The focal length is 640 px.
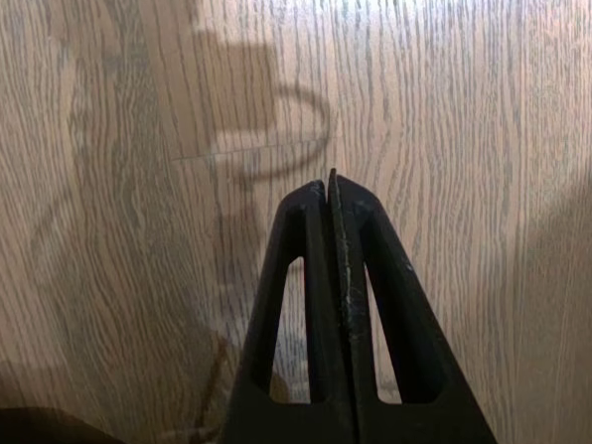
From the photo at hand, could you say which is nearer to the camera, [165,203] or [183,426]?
[165,203]

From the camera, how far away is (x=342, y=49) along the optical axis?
0.447 meters

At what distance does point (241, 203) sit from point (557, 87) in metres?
0.246

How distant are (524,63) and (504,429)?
13.19 inches

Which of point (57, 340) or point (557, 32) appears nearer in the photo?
point (557, 32)

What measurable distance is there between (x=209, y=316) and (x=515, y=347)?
26.4 centimetres

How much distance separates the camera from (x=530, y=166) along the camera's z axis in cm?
49.1

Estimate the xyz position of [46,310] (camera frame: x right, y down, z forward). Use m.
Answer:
(-0.205, 0.071, 0.514)

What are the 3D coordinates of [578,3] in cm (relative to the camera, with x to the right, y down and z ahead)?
(19.4, -15.2, 44.6)

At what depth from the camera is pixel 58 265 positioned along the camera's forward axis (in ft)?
1.639

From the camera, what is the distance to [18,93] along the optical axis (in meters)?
0.446

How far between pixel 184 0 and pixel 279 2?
2.53 inches

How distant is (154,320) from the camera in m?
0.523

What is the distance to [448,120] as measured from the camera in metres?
0.473

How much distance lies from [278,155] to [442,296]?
0.598 feet

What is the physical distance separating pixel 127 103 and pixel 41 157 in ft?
0.255

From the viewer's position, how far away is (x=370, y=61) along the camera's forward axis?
0.452 meters

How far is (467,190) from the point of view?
1.626ft

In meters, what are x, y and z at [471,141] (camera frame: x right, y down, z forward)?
(0.128, -0.061, 0.480)

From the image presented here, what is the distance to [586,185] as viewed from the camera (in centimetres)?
50.2

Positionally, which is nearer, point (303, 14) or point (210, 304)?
point (303, 14)
